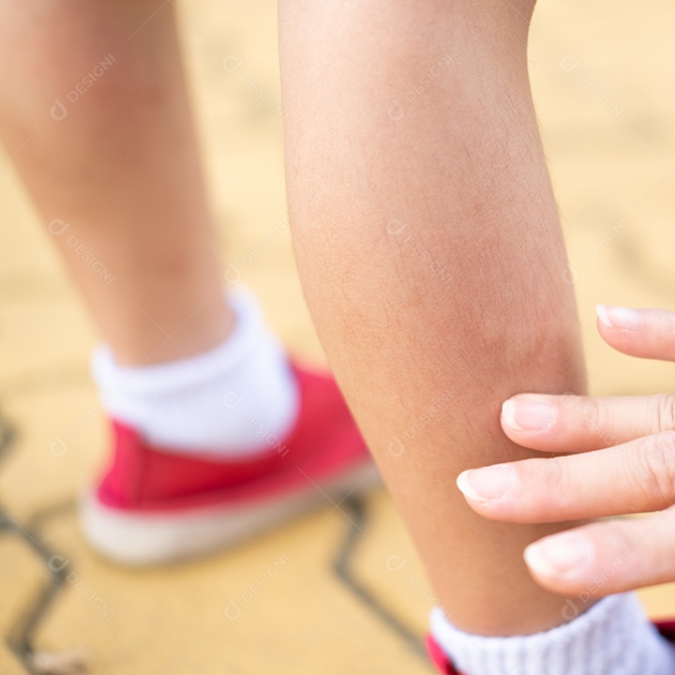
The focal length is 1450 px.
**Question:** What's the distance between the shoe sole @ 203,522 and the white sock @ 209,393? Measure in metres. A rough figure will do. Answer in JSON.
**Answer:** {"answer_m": 0.06}

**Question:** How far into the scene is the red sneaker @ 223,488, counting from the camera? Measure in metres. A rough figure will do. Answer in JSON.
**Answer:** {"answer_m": 0.67}

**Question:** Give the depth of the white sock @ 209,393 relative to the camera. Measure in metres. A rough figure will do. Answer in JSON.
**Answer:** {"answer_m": 0.65}

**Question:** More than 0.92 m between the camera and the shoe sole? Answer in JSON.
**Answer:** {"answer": false}

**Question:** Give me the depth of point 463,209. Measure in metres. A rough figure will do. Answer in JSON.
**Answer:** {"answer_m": 0.45}

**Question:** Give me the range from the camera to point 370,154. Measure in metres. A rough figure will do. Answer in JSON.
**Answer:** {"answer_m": 0.44}

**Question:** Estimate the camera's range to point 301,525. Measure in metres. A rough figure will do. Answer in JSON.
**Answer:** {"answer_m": 0.69}

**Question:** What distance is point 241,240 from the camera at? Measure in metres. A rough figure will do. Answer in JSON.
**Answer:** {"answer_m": 0.90}

